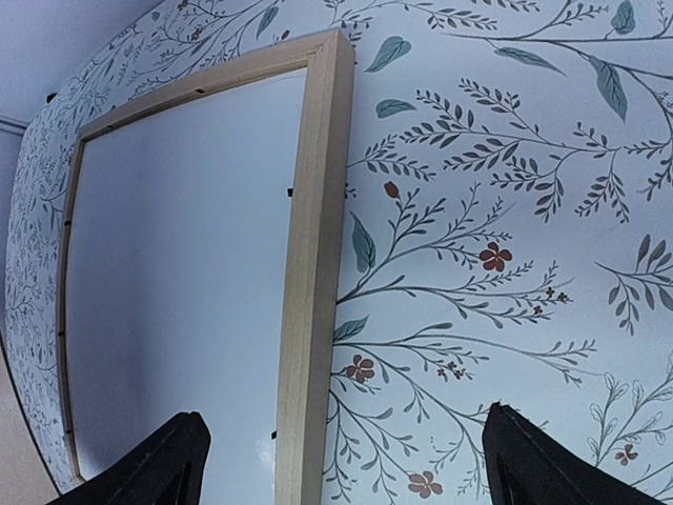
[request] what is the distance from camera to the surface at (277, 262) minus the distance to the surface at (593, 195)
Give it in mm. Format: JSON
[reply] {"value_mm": 62}
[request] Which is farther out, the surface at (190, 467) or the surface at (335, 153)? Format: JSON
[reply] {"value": "surface at (335, 153)"}
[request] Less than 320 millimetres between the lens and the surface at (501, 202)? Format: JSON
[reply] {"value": true}
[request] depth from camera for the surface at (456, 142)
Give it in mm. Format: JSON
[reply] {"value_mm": 172}
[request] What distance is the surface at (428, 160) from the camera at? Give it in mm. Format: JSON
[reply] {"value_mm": 178}
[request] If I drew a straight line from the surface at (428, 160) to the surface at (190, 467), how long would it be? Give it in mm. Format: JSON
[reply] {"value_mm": 169}
